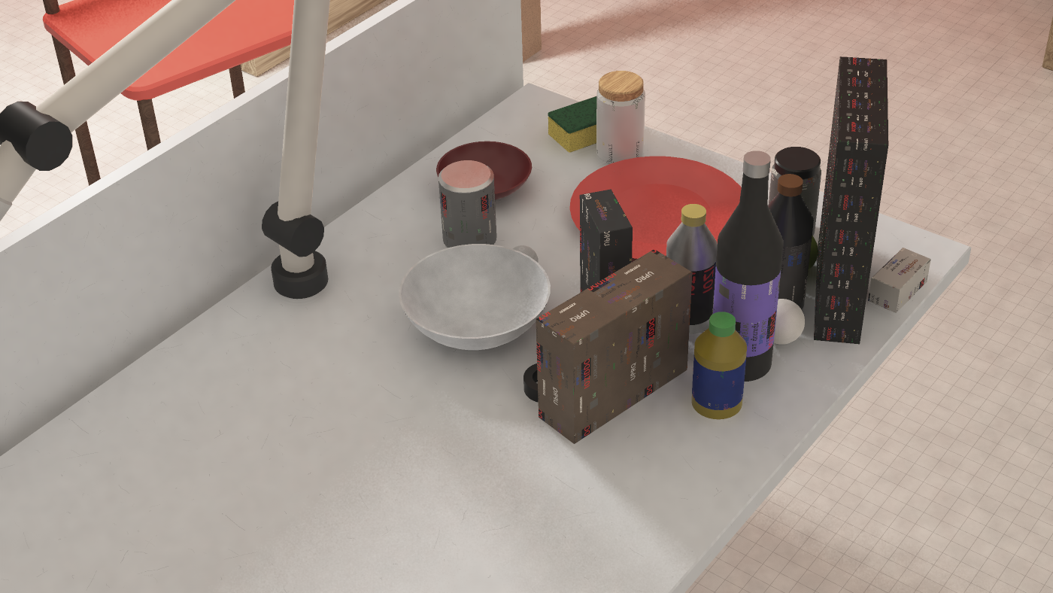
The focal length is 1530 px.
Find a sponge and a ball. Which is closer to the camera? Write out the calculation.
Sponge: at (574, 125), depth ≈ 225.7 cm
Ball: at (788, 322), depth ≈ 188.5 cm
Compare the depths: 188.5 < 225.7
Closer: ball
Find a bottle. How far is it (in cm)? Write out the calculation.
Pixel: (719, 369)
Endpoints: (693, 363), (745, 367)
Size in pixels = √((745 − 693)² + (367 − 363)²) = 52 px
Physical size ≈ 6.0 cm
Depth = focal length × physical size ÷ size in pixels = 1530 × 6.0 ÷ 52 = 176.5 cm
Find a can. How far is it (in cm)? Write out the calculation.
Pixel: (467, 204)
Endpoints: (464, 160), (470, 243)
Size in pixels = √((470 − 464)² + (243 − 160)²) = 83 px
Physical size ≈ 11.2 cm
Depth = focal length × physical size ÷ size in pixels = 1530 × 11.2 ÷ 83 = 206.5 cm
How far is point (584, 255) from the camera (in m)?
1.938
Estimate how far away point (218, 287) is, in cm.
203.8
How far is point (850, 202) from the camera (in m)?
1.788
